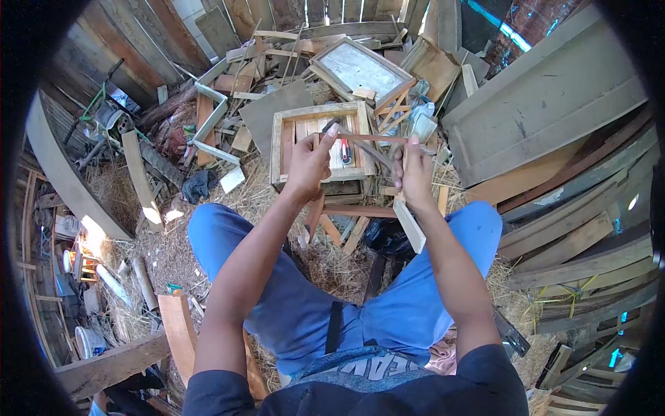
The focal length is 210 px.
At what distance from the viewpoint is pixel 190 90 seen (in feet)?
3.065

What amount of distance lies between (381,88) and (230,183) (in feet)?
2.464

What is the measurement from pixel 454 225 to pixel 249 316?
18.55 inches

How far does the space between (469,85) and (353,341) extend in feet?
3.331

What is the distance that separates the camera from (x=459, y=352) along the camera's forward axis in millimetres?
257

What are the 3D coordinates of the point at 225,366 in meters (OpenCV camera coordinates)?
(-0.159, 0.210, 0.206)

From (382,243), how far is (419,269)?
0.273m

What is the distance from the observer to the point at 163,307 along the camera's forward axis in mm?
387

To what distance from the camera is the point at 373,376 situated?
0.280 meters

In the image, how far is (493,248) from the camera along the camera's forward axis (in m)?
0.373

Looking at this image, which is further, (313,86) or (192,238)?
(313,86)

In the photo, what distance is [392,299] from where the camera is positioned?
435 millimetres

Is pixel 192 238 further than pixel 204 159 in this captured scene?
No

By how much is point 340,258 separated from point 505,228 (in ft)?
2.279

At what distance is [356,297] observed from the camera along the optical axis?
76.1 cm

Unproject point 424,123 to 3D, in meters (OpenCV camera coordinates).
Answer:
(0.366, -0.396, 0.825)

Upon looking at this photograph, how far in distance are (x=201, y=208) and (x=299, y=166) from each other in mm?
229

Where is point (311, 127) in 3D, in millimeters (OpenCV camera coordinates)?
(-92, -275, 634)

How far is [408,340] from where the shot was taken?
1.292ft

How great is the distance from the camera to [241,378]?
7.92 inches
